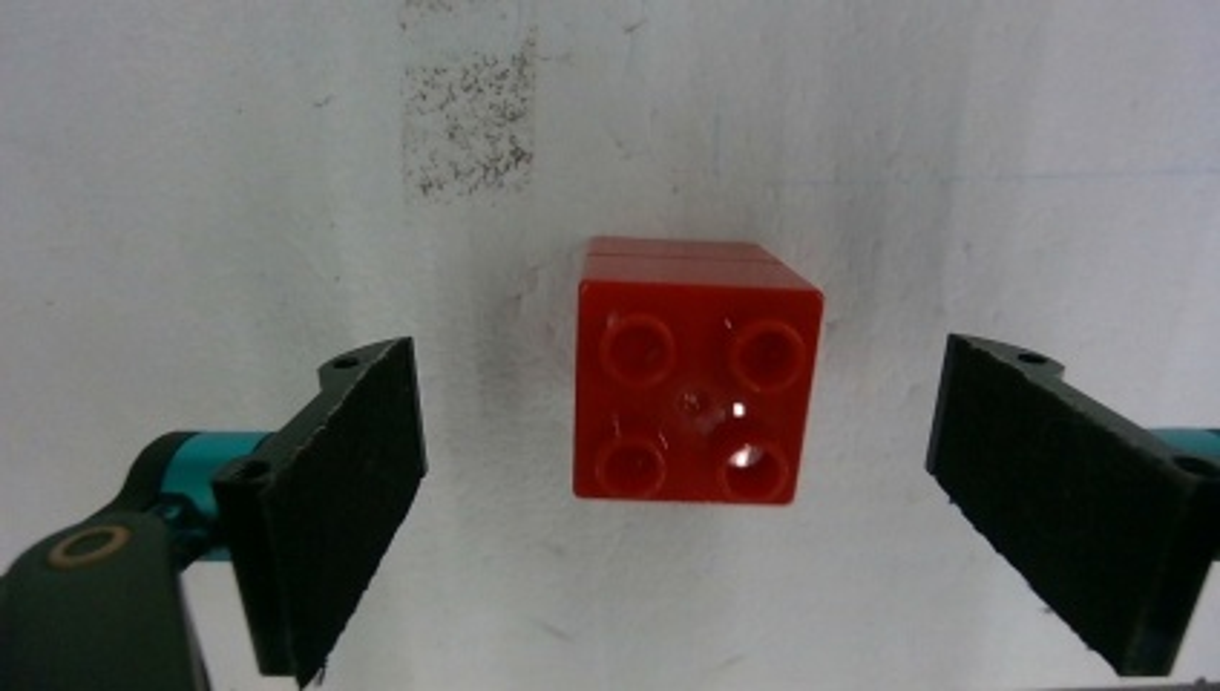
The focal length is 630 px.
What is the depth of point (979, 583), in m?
0.143
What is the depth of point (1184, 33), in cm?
10.8
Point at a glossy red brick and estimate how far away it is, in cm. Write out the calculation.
Position in the image: (697, 378)
Endpoints: (575, 367), (808, 377)
Span in pixels = sqrt((808 - 575)**2 + (377 - 367)**2) = 233 px
Actual span ~ 3.0 cm
Depth = focal length * actual span / span in pixels = 630 * 3.0 / 233 = 8.1 cm
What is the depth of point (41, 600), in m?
0.052
